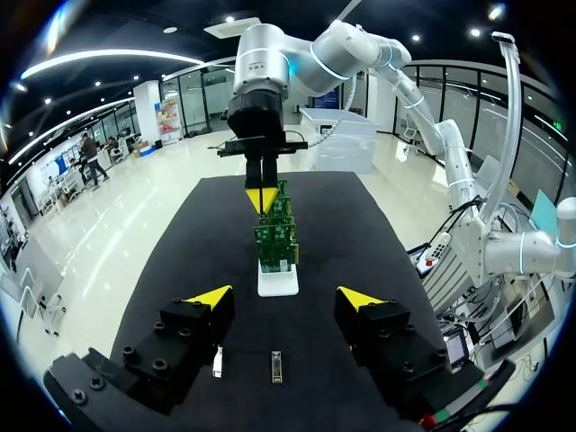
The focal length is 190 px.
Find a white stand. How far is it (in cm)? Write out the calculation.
Position in the image: (279, 283)
Endpoints: (258, 278), (297, 278)
Size in the image = 297 - 258 = 39 px
Actual size ~ 7.9 cm
Distance = focal length * actual size / size in the image = 190 * 7.9 / 39 = 38.5 cm
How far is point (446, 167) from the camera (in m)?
0.538
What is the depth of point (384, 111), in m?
4.301
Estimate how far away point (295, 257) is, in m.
0.331
